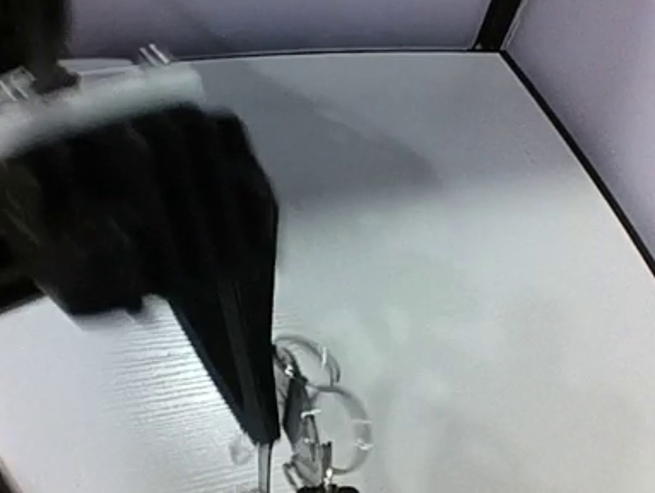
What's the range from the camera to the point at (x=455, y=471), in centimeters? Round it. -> Approx. 41 cm
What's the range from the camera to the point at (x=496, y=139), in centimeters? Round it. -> Approx. 66 cm
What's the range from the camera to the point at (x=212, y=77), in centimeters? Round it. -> Approx. 63 cm
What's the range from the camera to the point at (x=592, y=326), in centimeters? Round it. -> Approx. 52 cm
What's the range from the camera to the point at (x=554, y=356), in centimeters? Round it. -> Approx. 49 cm
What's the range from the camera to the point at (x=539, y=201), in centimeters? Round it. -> Approx. 61 cm
